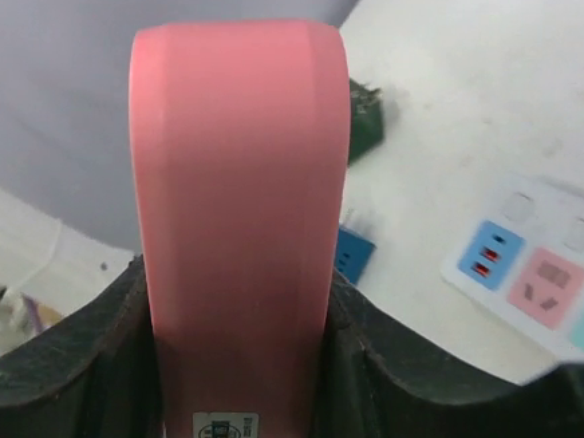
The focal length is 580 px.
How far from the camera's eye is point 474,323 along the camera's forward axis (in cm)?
37.6

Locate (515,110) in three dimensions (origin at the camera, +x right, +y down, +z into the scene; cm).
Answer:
(15.4, -7.6, 41.1)

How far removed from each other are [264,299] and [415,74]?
1.525ft

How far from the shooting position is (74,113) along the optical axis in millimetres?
685

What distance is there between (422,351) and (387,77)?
497 mm

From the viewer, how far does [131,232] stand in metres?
0.815

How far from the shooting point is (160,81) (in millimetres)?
76

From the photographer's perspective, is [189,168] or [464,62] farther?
[464,62]

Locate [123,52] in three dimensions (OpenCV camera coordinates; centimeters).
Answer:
(-19.5, -19.2, 65.3)

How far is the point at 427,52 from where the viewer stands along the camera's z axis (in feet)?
1.699

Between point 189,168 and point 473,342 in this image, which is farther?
point 473,342

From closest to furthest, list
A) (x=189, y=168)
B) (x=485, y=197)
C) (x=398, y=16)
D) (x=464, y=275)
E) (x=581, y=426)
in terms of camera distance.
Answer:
(x=581, y=426)
(x=189, y=168)
(x=464, y=275)
(x=485, y=197)
(x=398, y=16)

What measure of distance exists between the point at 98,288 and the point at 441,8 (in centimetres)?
38.5

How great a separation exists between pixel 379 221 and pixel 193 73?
42.0cm

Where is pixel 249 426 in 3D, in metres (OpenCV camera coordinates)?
(-0.008, 0.039, 0.110)

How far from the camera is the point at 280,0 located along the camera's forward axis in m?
0.654

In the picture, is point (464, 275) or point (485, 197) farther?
point (485, 197)

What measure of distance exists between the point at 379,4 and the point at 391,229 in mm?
276

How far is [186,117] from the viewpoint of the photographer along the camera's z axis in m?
0.076

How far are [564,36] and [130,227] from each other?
1.954 feet

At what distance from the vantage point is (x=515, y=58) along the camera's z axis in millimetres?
429

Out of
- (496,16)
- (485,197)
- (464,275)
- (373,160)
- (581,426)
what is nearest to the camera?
(581,426)

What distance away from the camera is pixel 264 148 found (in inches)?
3.08
